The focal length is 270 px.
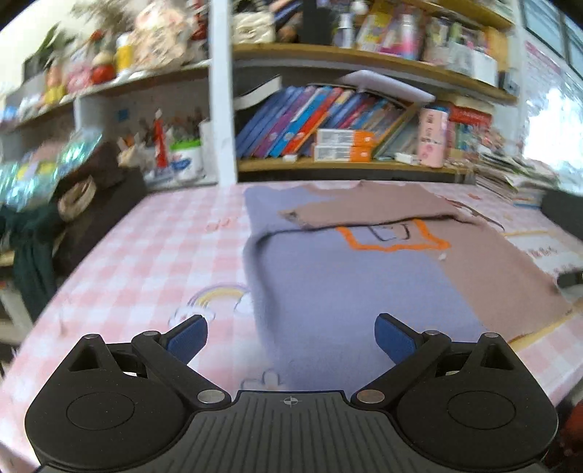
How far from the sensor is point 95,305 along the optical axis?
0.23m

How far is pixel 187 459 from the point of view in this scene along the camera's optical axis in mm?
38

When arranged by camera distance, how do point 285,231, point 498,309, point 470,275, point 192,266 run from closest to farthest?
point 498,309 → point 470,275 → point 192,266 → point 285,231

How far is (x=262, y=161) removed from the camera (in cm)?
63.7

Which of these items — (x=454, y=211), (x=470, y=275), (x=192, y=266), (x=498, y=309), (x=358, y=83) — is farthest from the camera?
(x=358, y=83)

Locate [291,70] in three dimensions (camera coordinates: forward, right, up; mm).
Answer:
(633, 0, 500)

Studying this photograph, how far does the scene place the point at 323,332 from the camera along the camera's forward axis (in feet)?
0.67

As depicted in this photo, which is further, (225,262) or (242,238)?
(242,238)

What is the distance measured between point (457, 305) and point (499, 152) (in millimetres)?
823

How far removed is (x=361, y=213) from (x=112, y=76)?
68.2 centimetres

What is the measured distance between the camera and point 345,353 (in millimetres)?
185

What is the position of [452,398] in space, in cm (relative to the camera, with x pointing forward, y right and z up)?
(5.2, 3.9, -3.6)

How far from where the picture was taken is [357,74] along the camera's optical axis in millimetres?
520

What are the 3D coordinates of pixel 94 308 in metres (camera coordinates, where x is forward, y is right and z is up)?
(0.228, -0.207, -0.060)

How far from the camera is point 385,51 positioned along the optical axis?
0.56 meters

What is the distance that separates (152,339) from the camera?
8.5cm

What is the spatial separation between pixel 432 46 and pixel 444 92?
0.589ft

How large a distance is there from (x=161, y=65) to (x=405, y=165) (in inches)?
25.40

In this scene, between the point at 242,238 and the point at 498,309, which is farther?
the point at 242,238

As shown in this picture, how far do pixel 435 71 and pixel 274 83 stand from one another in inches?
17.14

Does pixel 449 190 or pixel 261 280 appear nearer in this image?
pixel 261 280

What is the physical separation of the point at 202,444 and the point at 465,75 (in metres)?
0.88

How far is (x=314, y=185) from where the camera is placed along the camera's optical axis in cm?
58.6
